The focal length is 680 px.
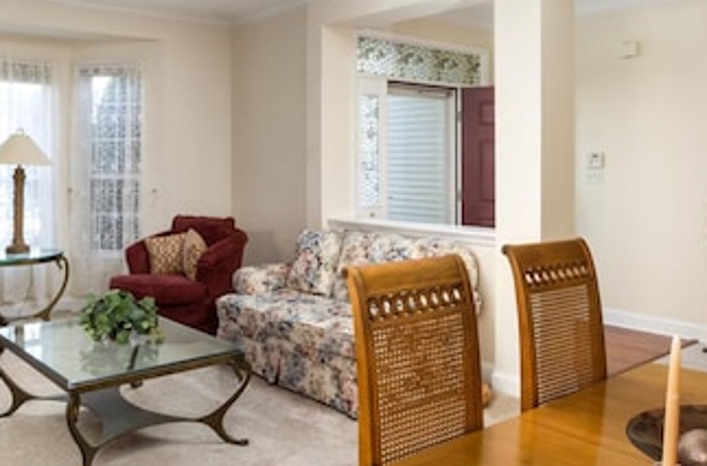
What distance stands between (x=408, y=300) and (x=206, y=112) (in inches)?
193

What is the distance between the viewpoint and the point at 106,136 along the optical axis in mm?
5968

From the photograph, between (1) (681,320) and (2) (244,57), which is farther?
(2) (244,57)

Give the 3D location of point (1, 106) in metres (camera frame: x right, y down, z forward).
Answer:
(-2.91, -1.07, 5.71)

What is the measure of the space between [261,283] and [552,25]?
249 cm

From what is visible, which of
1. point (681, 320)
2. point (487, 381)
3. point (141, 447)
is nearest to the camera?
point (141, 447)

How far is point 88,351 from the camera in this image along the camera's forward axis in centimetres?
335

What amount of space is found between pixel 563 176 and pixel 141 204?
3.74m

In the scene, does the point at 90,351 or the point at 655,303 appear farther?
the point at 655,303

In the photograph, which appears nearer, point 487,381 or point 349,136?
point 487,381

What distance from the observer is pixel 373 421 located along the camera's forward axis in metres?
1.46

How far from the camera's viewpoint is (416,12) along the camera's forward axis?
448 centimetres

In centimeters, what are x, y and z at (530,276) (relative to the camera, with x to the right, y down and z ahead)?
(49, 12, 188)

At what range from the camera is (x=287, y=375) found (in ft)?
13.2

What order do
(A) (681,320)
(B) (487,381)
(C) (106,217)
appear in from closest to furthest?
(B) (487,381) → (A) (681,320) → (C) (106,217)

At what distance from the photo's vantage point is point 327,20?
496 centimetres

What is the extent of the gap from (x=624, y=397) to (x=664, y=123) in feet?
12.6

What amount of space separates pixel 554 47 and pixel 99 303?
2704mm

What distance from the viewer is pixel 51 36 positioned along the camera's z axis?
5.76 metres

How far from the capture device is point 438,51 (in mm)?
5968

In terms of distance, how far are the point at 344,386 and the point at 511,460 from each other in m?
2.29

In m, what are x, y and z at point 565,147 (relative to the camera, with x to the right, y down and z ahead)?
(1.19, -0.48, 3.72)

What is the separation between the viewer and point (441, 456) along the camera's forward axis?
142 centimetres
